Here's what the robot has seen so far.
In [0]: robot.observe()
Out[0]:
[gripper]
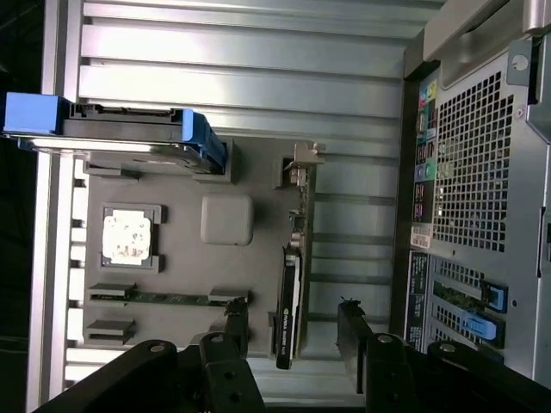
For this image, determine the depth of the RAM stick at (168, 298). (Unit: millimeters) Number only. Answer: 317
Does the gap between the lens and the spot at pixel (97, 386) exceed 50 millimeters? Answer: yes
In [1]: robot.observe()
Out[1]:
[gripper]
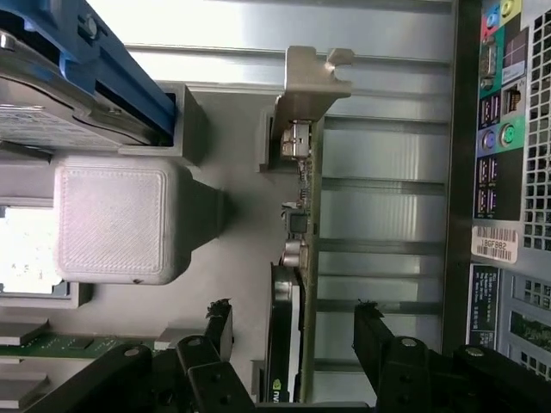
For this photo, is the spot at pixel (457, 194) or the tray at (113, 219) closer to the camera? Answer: tray at (113, 219)
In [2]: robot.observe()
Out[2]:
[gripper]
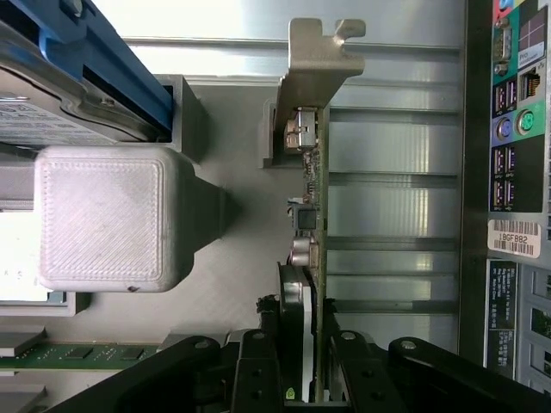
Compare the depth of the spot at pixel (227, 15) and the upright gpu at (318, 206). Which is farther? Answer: spot at pixel (227, 15)
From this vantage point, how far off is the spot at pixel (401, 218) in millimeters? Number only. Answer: 212
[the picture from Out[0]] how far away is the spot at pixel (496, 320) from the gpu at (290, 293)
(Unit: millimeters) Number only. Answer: 132
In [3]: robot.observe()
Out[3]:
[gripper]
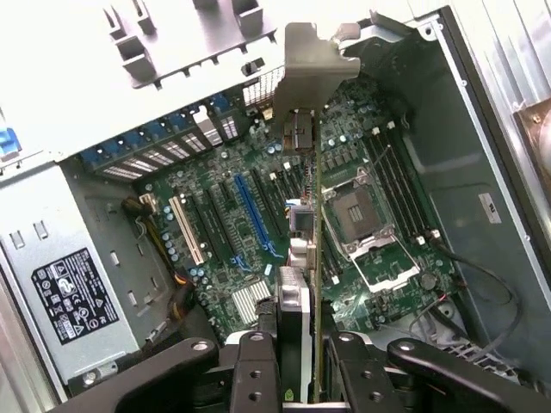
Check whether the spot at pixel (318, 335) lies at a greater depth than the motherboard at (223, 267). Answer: no
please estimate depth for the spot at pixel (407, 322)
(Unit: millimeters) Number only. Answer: 427
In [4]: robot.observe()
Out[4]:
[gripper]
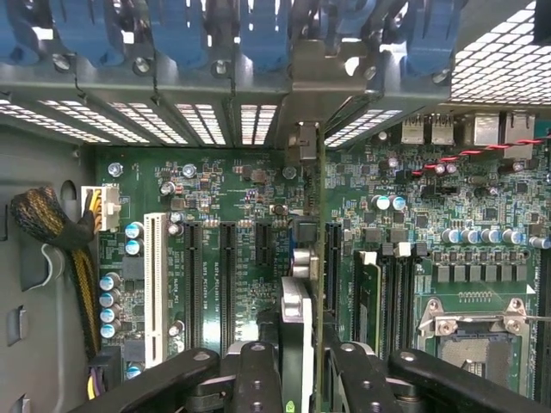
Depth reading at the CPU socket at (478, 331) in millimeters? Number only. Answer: 214
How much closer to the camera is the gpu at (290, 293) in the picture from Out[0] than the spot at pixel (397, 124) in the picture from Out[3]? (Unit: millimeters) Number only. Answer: 163
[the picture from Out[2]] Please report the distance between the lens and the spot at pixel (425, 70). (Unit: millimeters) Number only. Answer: 210
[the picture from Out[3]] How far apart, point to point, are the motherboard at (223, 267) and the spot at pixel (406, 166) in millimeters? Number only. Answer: 260
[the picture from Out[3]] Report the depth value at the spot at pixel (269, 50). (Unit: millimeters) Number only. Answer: 269
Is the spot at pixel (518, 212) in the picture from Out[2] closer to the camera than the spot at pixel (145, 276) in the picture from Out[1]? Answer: no
